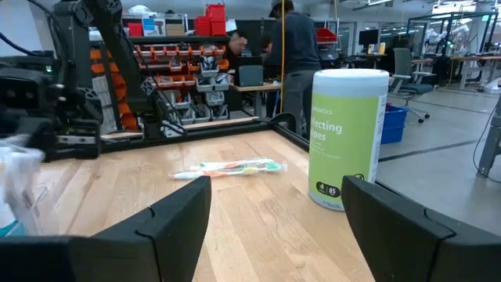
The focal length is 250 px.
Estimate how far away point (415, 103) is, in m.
4.42
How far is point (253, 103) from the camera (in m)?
2.76
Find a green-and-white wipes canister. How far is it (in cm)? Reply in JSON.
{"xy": [350, 90], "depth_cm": 33.6}
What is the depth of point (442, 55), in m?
4.82
